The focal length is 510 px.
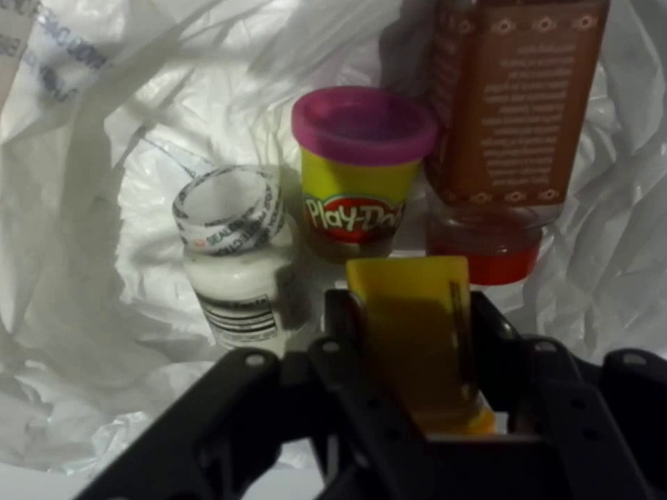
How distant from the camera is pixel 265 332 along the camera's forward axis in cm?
18.8

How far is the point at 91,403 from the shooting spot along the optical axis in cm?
18.3

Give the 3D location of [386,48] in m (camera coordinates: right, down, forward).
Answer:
(0.019, -0.073, 0.187)

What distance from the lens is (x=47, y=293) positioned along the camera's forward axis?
0.189m

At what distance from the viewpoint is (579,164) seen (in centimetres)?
21.8

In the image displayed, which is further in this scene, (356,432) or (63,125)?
(63,125)

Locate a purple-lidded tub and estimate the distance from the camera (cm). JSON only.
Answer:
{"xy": [364, 131], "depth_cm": 16.9}

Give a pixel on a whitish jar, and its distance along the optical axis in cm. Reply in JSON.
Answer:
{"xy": [240, 278], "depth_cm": 17.5}

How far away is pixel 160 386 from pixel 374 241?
115mm

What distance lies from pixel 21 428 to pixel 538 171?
0.198 m

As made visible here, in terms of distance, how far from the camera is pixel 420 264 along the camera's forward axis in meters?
0.156

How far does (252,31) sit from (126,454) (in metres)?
0.146

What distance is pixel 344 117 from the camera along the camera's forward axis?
0.174 metres

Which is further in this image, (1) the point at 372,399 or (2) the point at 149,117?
(2) the point at 149,117

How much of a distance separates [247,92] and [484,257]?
0.110 m

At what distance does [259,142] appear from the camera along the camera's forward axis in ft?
0.665

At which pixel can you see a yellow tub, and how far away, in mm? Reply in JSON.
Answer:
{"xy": [415, 334], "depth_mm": 149}

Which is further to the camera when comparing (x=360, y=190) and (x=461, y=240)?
(x=461, y=240)

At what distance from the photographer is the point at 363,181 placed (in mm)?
165

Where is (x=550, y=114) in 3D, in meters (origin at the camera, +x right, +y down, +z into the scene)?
(0.068, -0.043, 0.163)

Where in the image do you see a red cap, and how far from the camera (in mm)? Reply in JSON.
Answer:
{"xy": [499, 267], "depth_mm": 198}
